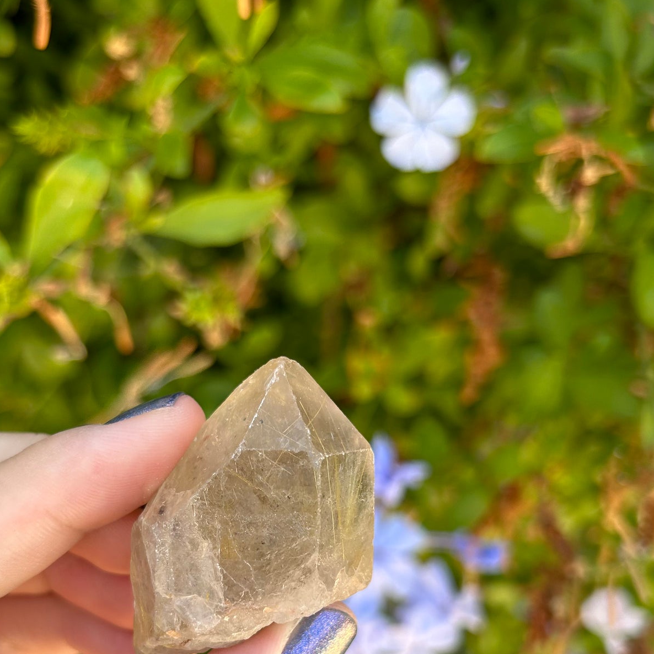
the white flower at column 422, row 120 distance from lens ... 30.5 cm
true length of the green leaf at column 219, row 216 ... 3.3 cm
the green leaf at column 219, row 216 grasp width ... 1.3 cm
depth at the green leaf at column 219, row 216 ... 31.1 cm
